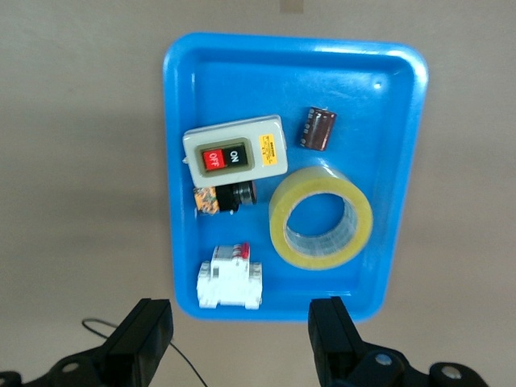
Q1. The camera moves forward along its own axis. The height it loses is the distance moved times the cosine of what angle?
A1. ~18 deg.

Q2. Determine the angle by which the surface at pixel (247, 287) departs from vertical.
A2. ~87 deg.

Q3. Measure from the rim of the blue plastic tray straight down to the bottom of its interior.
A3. ~3 centimetres.

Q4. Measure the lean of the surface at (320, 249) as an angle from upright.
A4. ~2 deg.

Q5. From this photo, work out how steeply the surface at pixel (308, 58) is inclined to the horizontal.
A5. ~63 deg.

